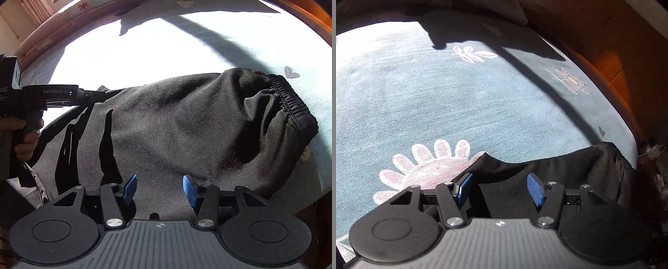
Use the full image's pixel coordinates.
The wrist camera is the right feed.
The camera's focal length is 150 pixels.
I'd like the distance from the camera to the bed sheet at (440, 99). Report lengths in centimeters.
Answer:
20.3 centimeters
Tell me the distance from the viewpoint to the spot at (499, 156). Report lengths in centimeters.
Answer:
19.4 centimeters
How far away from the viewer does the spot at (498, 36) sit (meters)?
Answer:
0.461 meters
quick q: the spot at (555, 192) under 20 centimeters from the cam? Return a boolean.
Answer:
True
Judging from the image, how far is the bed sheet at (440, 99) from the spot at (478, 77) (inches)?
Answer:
3.9 inches
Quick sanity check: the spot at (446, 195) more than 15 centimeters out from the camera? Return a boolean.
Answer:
False
